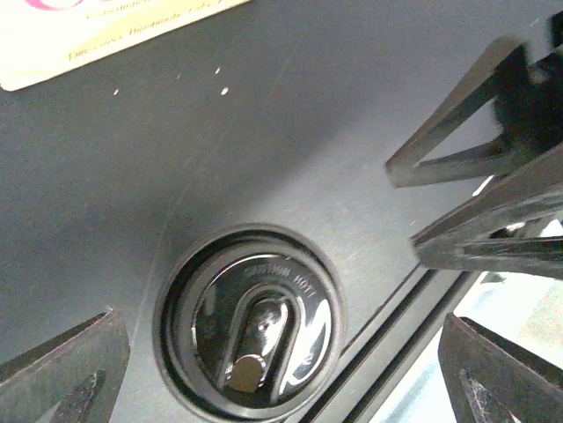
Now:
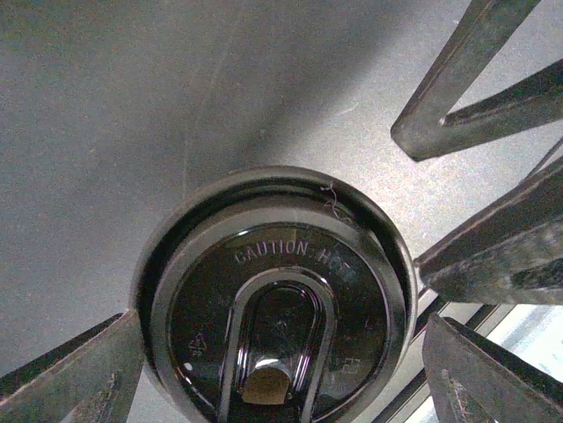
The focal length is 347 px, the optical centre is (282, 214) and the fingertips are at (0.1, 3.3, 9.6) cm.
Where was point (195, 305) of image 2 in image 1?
[213, 302]
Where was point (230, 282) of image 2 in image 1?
[240, 288]
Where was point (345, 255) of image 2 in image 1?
[311, 280]
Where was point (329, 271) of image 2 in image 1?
[301, 289]
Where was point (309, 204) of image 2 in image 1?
[293, 247]
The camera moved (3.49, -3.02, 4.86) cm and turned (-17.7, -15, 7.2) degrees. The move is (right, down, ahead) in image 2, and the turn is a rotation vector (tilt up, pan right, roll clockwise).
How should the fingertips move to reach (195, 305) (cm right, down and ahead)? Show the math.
In image 1: (213, 302)
Lens distortion: small
With the camera's turn undone = (213, 302) rotated by (17.7, 15, -7.2) degrees = (310, 194)
Shift in x = 310 - 195 = 115 px
Pixels from centre = 310 - 282 = 28 px
Depth = (focal length * move right - pixels from centre * move ahead) / shift = (347 * 3.49 - 28 * 4.86) / 115 = (1211.03 - 136.08) / 115 = 1074.95 / 115 = 9.3 cm
Right of the camera = (x - centre x) * depth / focal length = (195 - 282) * 9.3 / 347 = -2.3 cm
Down from the camera = (y - centre y) * depth / focal length = (305 - 214) * 9.3 / 347 = 2.4 cm
Offset = (right, down, depth) - fingertips = (-2.3, 2.4, 9.3) - (0.1, 3.3, 9.6) = (-2.4, -0.9, -0.3) cm
Would the fingertips close on that exact spot? maybe
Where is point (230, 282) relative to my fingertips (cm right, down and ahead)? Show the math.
In image 1: (240, 288)
Lens distortion: small
With the camera's turn undone = (240, 288) rotated by (17.7, 15, -7.2) degrees = (335, 178)
Shift in x = 335 - 230 = 105 px
Pixels from centre = 335 - 282 = 53 px
Depth = (focal length * move right - pixels from centre * move ahead) / shift = (347 * 3.49 - 53 * 4.86) / 105 = (1211.03 - 257.58) / 105 = 953.45 / 105 = 9.1 cm
Right of the camera = (x - centre x) * depth / focal length = (230 - 282) * 9.1 / 347 = -1.4 cm
Down from the camera = (y - centre y) * depth / focal length = (282 - 214) * 9.1 / 347 = 1.8 cm
Offset = (right, down, depth) - fingertips = (-1.4, 1.8, 9.1) - (0.1, 3.3, 9.6) = (-1.5, -1.5, -0.5) cm
Would the fingertips close on that exact spot? maybe
